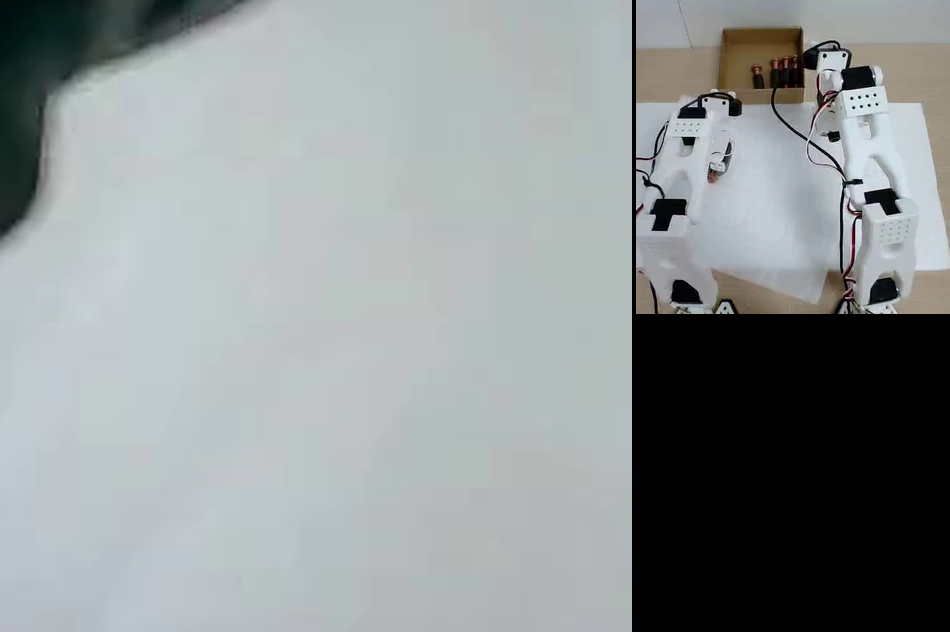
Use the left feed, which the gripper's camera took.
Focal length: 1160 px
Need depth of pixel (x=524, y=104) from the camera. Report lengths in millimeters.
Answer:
189 millimeters
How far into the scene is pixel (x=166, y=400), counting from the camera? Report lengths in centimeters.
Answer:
20.5 centimeters
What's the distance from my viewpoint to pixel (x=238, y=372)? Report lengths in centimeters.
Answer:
20.3 centimeters
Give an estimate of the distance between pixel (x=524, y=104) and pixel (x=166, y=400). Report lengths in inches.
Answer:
3.1 inches
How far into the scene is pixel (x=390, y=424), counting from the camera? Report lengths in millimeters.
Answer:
203 millimeters
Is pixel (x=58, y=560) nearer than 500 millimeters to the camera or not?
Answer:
yes
